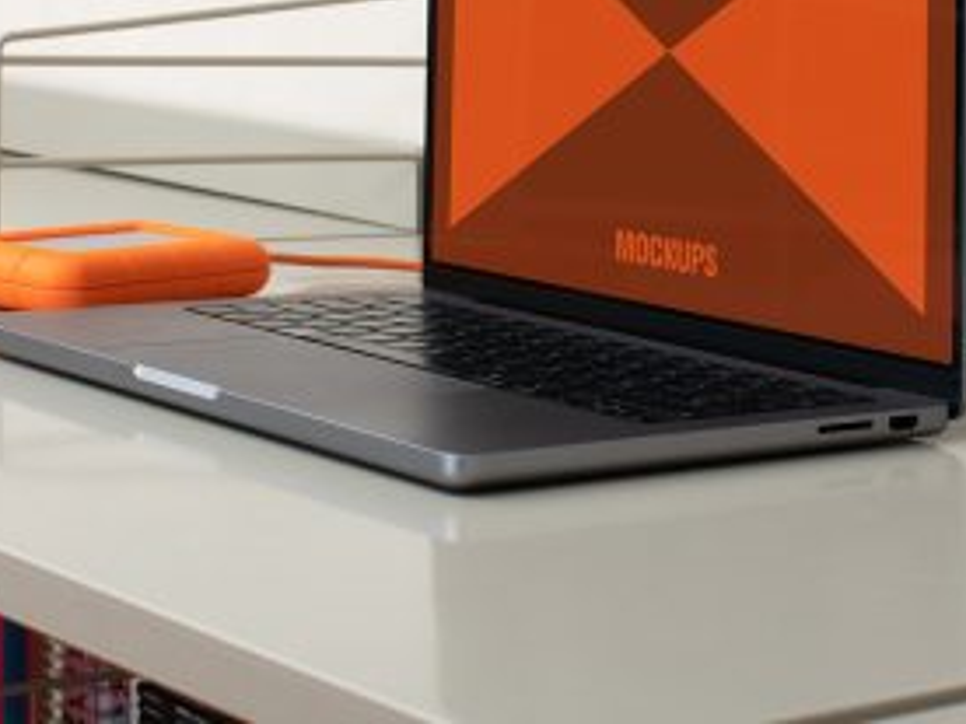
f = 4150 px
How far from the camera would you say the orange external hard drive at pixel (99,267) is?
161.5 centimetres
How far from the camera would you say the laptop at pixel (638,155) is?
156.2 centimetres
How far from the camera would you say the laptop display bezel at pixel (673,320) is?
153.5 centimetres
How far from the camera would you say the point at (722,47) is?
152.8 centimetres
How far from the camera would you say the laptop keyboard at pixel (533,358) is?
149.3 centimetres
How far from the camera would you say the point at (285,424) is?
138.8 centimetres
